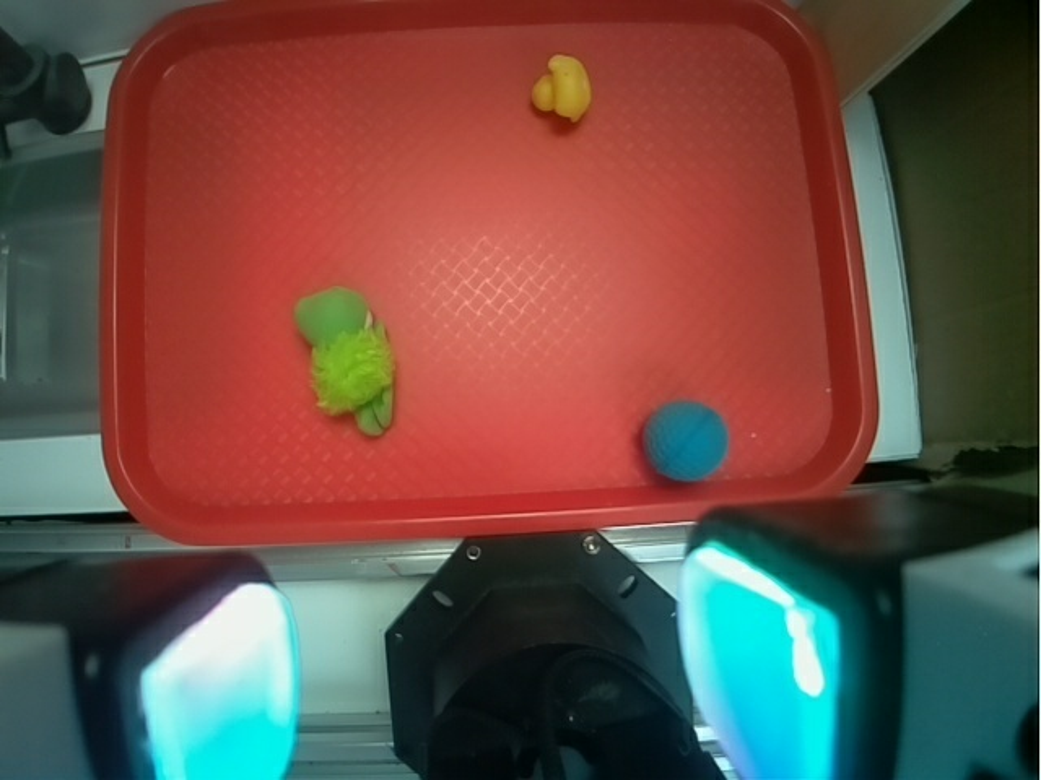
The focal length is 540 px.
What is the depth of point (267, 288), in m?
0.291
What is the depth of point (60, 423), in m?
0.300
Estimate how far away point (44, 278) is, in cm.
30.4
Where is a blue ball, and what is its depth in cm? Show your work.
Position in the image: (687, 441)
Endpoints: (641, 441), (727, 441)
Apparent span = 727 - 641 = 86 px
Actual span ~ 4.2 cm
Depth = focal length * actual span / apparent span = 540 * 4.2 / 86 = 26.4 cm
